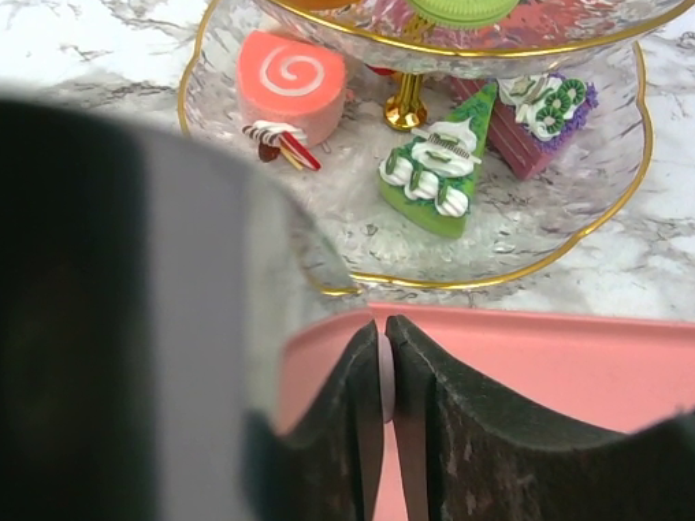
1. With x increasing to the right across the image, is the x-coordinate of the green cake wedge @ column 435, row 174 greater than that of the pink swirl roll @ column 292, row 81?
yes
2. Tearing strips off a print of this image starting at its bottom, which of the pink swirl roll @ column 292, row 81 or the green cake wedge @ column 435, row 174 is torn away first?
the green cake wedge
3. If this photo were flipped top-to-bottom, would the green cake wedge @ column 435, row 174 appear to the left or right of the pink swirl roll @ column 292, row 81?
right
